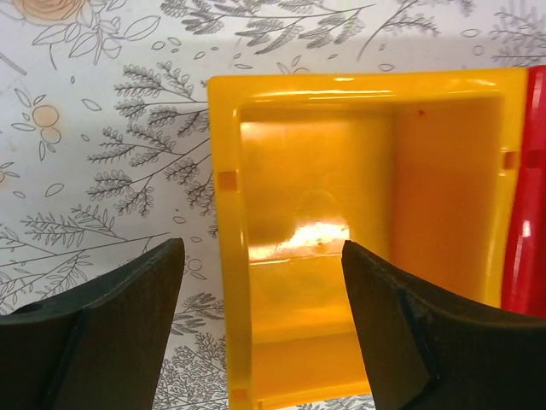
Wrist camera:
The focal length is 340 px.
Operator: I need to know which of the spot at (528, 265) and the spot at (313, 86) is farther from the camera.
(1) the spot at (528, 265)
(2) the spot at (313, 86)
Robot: 1
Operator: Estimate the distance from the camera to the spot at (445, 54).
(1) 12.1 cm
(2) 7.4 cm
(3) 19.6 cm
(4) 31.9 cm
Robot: 3
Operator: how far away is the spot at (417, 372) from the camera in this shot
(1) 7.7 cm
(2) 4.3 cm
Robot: 1
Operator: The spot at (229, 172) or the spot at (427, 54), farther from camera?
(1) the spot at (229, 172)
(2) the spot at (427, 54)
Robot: 2
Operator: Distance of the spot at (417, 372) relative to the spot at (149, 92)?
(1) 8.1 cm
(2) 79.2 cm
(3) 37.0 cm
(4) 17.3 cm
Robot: 4
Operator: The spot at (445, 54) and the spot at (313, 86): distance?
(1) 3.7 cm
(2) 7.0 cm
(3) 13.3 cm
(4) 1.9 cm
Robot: 3
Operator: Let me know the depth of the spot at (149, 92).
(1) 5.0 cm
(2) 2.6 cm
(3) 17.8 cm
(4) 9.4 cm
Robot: 3
